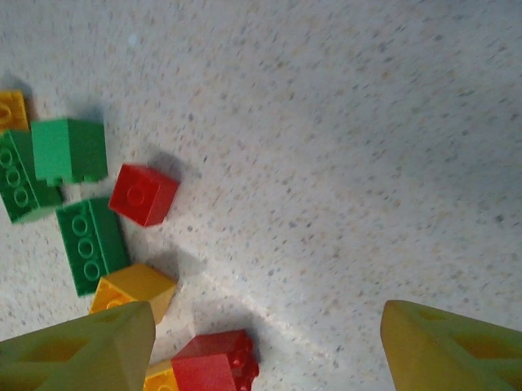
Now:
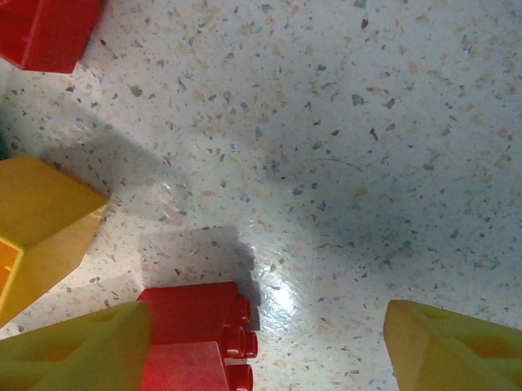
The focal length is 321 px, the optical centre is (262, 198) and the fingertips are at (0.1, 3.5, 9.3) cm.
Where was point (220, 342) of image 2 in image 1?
[228, 356]
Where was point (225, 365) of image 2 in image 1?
[232, 371]
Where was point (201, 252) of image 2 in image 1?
[224, 312]
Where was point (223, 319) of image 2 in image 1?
[231, 344]
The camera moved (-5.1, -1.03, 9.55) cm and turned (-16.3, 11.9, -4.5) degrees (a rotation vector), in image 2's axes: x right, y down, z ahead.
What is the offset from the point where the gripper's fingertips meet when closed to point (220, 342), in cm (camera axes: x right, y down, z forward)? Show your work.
Same point in image 1: (228, 356)
Lens distortion: small
Corrected for the turn = (228, 356) rotated by (16.3, -11.9, 4.5) degrees = (156, 253)
Shift in y = 253 - 342 = -89 px
Pixels from centre = 253 - 198 = 55 px
Depth = (focal length * move down - pixels from centre * move ahead) / shift = (321 * (-1.03) - 55 * 9.55) / (-89) = (-330.63 - 525.25) / (-89) = -855.88 / (-89) = 9.6 cm
Right of the camera = (x - centre x) * depth / focal length = (220 - 262) * 9.6 / 321 = -1.3 cm
Down from the camera = (y - centre y) * depth / focal length = (342 - 198) * 9.6 / 321 = 4.3 cm
From the fingertips = (right, down, depth) - fingertips = (-1.3, 4.3, 9.6) - (0.1, 3.5, 9.3) = (-1.4, 0.8, 0.3) cm
Between the fingers? yes
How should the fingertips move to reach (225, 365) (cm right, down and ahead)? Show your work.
Same point in image 1: (232, 371)
Lens distortion: small
Corrected for the turn = (232, 371) rotated by (16.3, -11.9, 4.5) degrees = (159, 266)
Shift in y = 266 - 365 = -99 px
Pixels from centre = 266 - 198 = 68 px
Depth = (focal length * move down - pixels from centre * move ahead) / shift = (321 * (-1.03) - 68 * 9.55) / (-99) = (-330.63 - 649.4) / (-99) = -980.03 / (-99) = 9.9 cm
Right of the camera = (x - centre x) * depth / focal length = (225 - 262) * 9.9 / 321 = -1.1 cm
Down from the camera = (y - centre y) * depth / focal length = (365 - 198) * 9.9 / 321 = 5.2 cm
From the fingertips = (right, down, depth) - fingertips = (-1.1, 5.2, 9.9) - (0.1, 3.5, 9.3) = (-1.2, 1.7, 0.6) cm
Between the fingers? no
